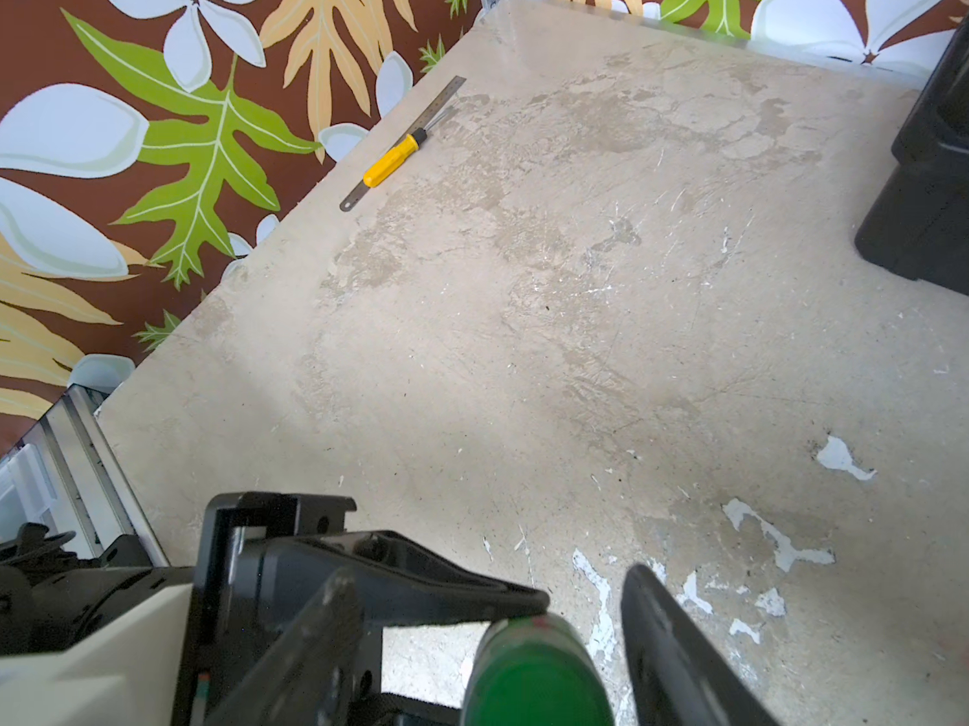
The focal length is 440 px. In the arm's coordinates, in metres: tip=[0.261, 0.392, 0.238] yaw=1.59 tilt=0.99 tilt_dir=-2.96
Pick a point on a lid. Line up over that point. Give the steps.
Lid: pixel (540, 675)
Where the gripper would land: (519, 595)
Error right in the image ≈ 0.009 m
Error up in the image ≈ -0.014 m
Image right, in the arm's axes = (cos(yaw), sin(yaw)) = (cos(1.59), sin(1.59)) = (-0.019, 1.000)
Image up, in the arm's axes = (-sin(yaw), cos(yaw)) = (-1.000, -0.019)
Move = error right × image right + error up × image up = 0.009 × (-0.019, 1.000) + (-0.014) × (-1.000, -0.019) = (0.014, 0.009) m
Target = tip + move = (0.261, 0.392) + (0.014, 0.009) = (0.275, 0.401) m
Length of the move = √(0.014² + 0.009²) = 0.017 m
Lined up before moving (within 0.02 m)? 0.017 < 0.02, so yes
